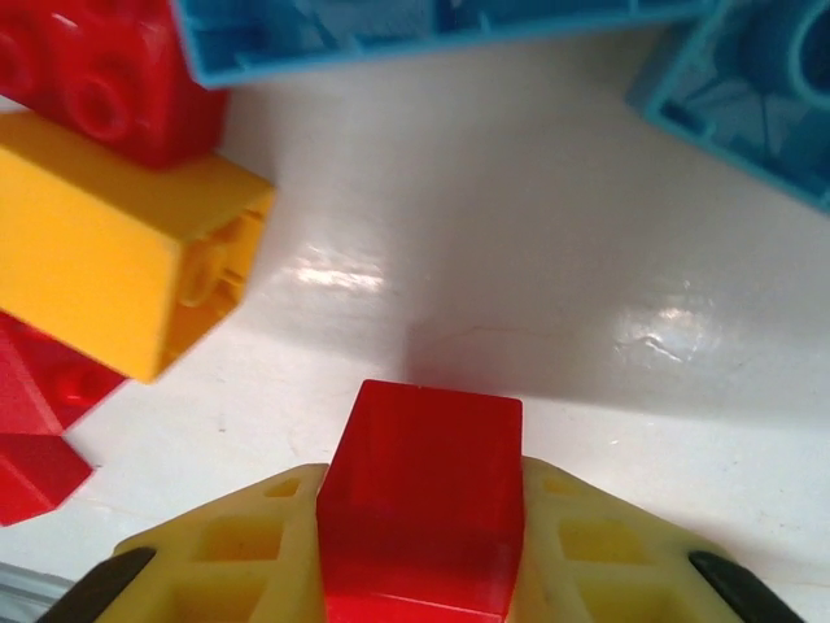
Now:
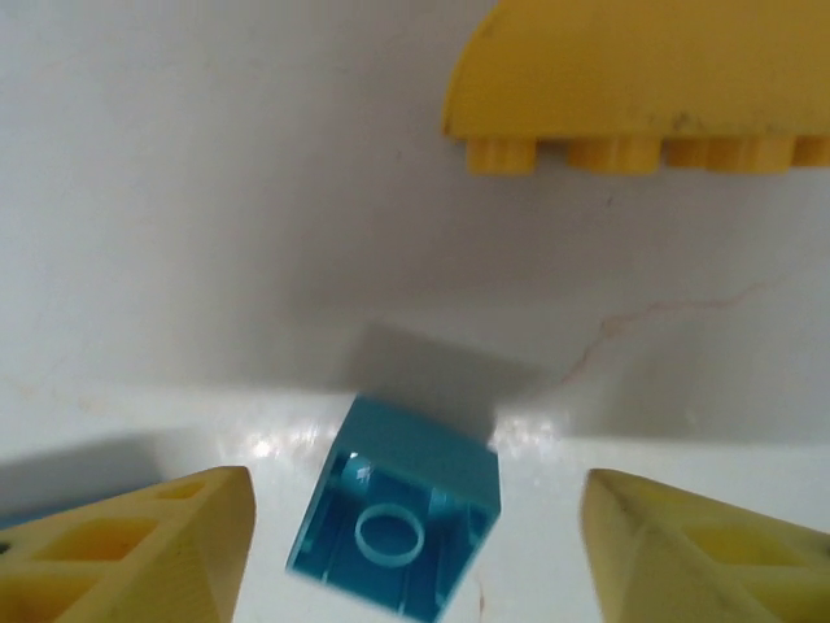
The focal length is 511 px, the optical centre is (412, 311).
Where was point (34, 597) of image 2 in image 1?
on the gripper
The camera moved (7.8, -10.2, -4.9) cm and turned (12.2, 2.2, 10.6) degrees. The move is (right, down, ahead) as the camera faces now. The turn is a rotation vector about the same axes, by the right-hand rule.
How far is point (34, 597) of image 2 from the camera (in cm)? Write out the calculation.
In image 1: it moves with the camera, so can't triangulate
Depth ≈ 6.0 cm
